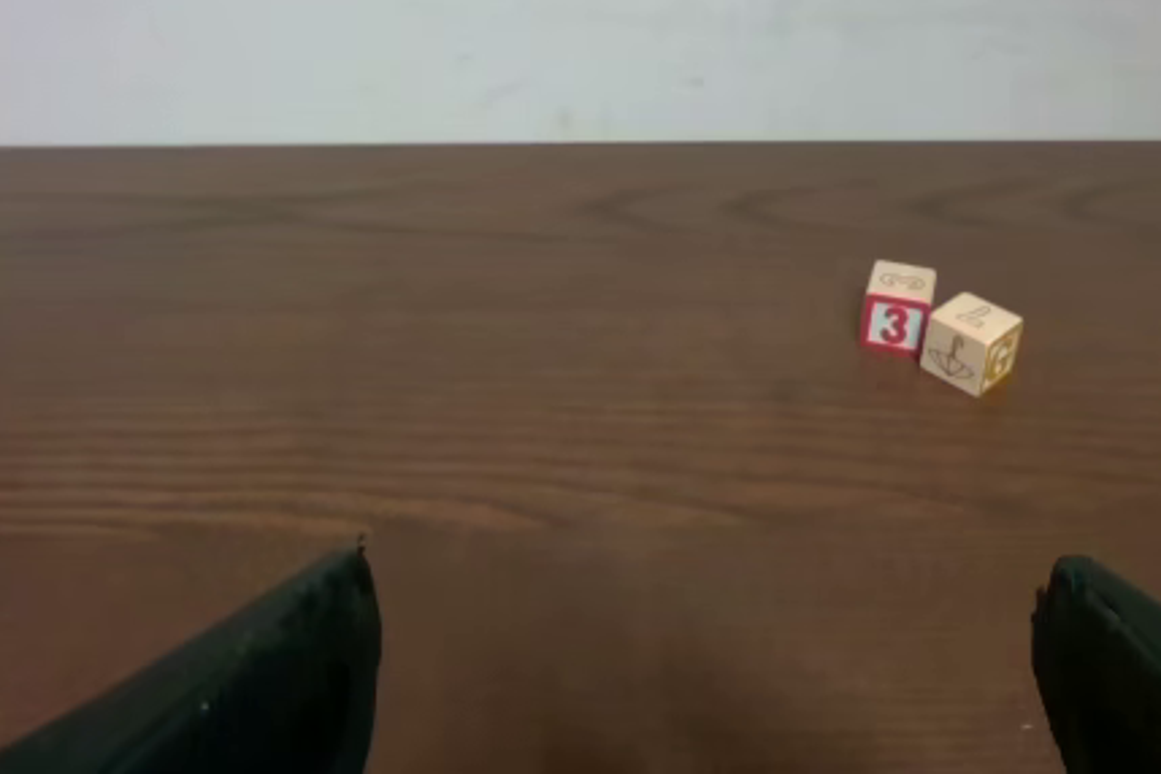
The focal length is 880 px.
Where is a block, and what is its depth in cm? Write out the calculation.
Position in the image: (978, 328)
Edges: (929, 322), (1014, 365)
Apparent size = sqrt((1014 - 929)^2 + (365 - 322)^2) = 95 px
Actual size: about 4.2 cm
Depth = focal length * actual size / apparent size = 880 * 4.2 / 95 = 38.9 cm
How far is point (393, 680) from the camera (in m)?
0.266
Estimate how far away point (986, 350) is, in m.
0.367
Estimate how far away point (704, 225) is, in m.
0.516
